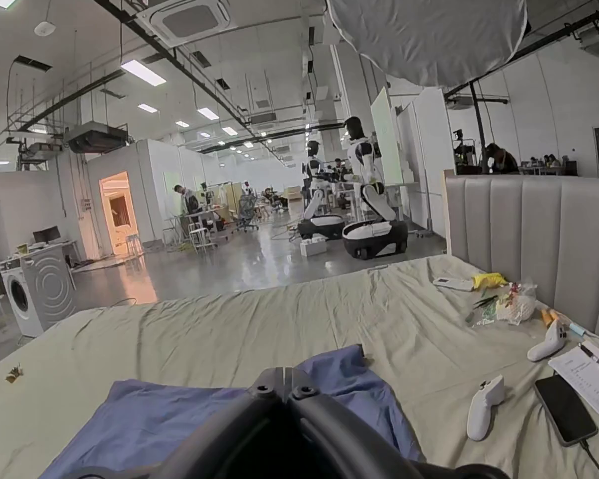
How do the spot at (x=117, y=291) and the spot at (x=291, y=151) compare, which is closer to the camera?
The spot at (x=117, y=291).
From the camera, how far is the spot at (x=397, y=276), in cm?
106 cm.
Taking depth into account, what's the distance between the spot at (x=141, y=191) and the spot at (x=98, y=71), in cm?
341 cm.
What's the depth of the spot at (x=90, y=221) in this frame, in cm?
645 cm.
Say the depth of the spot at (x=266, y=142). In cm, please.
746 cm.
What is the direct line distance between the spot at (x=117, y=291) and the spot at (x=291, y=151), in cm?
564 cm.
Compute the depth of the spot at (x=98, y=71) in camera coordinates. In cm, please.
488 cm.
Give an estimate of the distance between the spot at (x=397, y=276) and the spot at (x=90, y=221). In cm, please.
823 cm.
